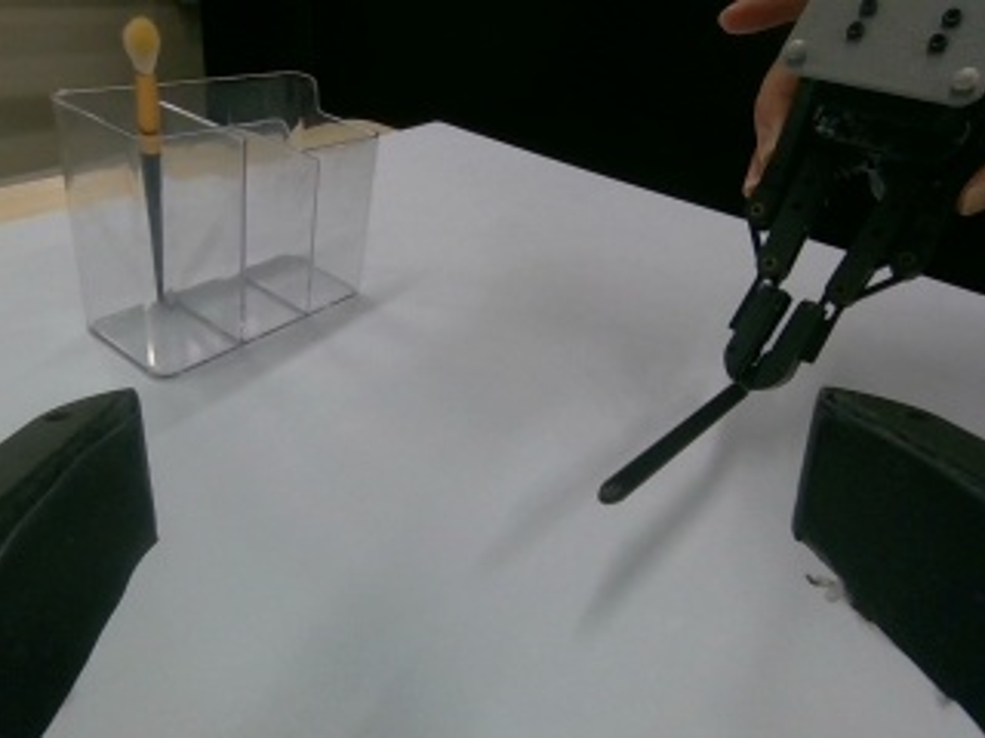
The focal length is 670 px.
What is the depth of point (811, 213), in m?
0.258
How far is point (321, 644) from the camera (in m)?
0.189
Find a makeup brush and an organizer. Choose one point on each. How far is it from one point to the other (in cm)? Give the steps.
Makeup brush: at (140, 38), depth ≈ 18.9 cm
Organizer: at (263, 176), depth ≈ 26.6 cm
Gap across the image ≈ 2.5 cm
Depth gap = 26.6 - 18.9 = 7.7 cm
Distance = sqrt(gap across the image^2 + depth gap^2) = sqrt(2.5^2 + 7.7^2) = 8.1 cm
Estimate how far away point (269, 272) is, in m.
0.296
